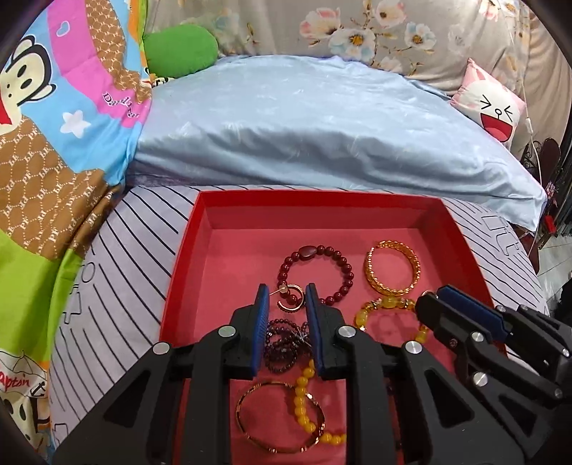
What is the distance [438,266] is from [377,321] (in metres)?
0.10

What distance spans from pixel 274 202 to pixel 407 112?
46.6cm

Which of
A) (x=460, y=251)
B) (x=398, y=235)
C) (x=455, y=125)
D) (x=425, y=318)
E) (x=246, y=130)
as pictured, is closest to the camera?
(x=425, y=318)

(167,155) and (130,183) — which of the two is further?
(130,183)

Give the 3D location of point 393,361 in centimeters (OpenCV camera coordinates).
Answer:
(3.9, 4.7, 6.3)

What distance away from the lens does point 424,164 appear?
1.012 feet

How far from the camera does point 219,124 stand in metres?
0.29

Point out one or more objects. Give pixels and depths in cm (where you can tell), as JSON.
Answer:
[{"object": "quilt", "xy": [72, 107]}, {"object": "dark-red bead bracelet", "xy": [315, 272]}, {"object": "red box", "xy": [200, 229], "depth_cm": 17.8}, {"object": "gold hoop earring", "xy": [289, 299]}, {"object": "bed", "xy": [118, 286], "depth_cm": 16.4}]

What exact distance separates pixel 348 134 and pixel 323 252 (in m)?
0.20

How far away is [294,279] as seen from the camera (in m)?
0.18

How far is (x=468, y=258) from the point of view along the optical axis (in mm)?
146

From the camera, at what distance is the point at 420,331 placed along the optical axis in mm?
146

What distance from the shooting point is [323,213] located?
0.655 ft

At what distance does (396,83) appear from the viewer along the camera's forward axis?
2.143 feet

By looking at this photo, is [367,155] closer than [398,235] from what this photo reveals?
No

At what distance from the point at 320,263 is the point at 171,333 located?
0.13 m

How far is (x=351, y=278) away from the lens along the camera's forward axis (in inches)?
7.06

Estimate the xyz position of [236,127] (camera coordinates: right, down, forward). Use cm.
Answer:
(-7.2, -15.2, 28.8)
